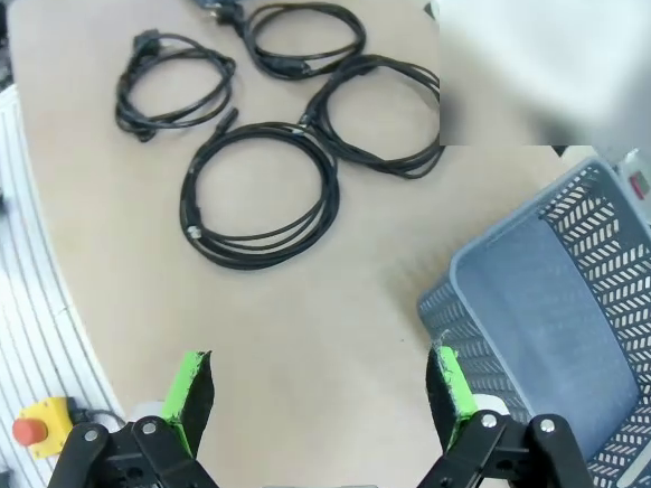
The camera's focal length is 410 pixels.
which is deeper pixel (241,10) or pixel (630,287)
pixel (241,10)
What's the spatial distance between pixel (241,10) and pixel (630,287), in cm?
59.1
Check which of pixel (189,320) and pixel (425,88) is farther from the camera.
pixel (425,88)
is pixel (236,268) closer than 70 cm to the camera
Yep
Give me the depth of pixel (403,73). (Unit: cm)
48.6
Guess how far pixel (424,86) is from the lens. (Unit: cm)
48.4
